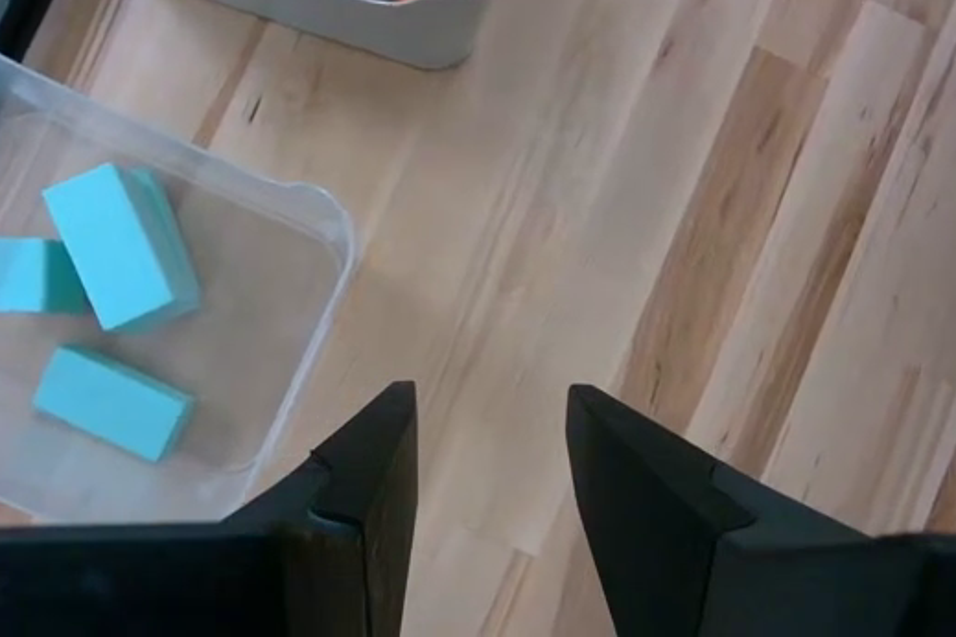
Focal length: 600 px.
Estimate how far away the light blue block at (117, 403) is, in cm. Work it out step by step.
Actual span ≈ 6.2 cm
Edges: (45, 371), (180, 432)
Span in the image = sqrt((180 - 45)^2 + (432 - 371)^2) = 148 px
Depth = focal length * actual span / span in the image = 600 * 6.2 / 148 = 25.1 cm
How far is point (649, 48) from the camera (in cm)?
29.3
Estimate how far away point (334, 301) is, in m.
0.28
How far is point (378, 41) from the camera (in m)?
0.27
